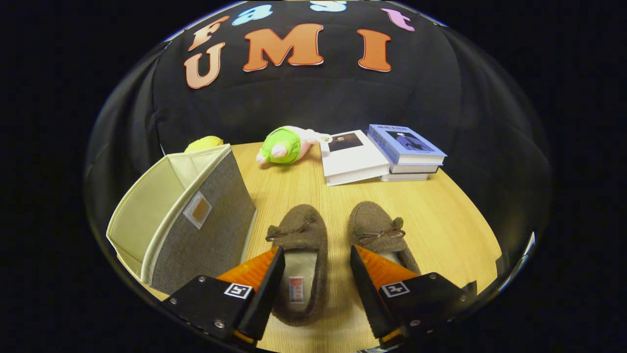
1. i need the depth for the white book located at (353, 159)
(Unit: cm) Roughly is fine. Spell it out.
Forty-one centimetres
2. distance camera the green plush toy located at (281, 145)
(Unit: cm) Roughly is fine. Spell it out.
Thirty-nine centimetres
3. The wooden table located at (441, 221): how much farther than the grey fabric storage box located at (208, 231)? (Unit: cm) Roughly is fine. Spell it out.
Eleven centimetres
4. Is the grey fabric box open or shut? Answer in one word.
Open
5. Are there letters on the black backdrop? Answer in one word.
Yes
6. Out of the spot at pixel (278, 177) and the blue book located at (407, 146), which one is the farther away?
The spot at pixel (278, 177)
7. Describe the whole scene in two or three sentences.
A pair of brown fuzzy shoes sits on a light wooden table between a grey fabric box on the left and some books on the right, with a green and pink plush toy farther back. A black cloth hangs behind the table with colourful letters on it. The gripper's black and orange fingers reach in from the bottom of the view.
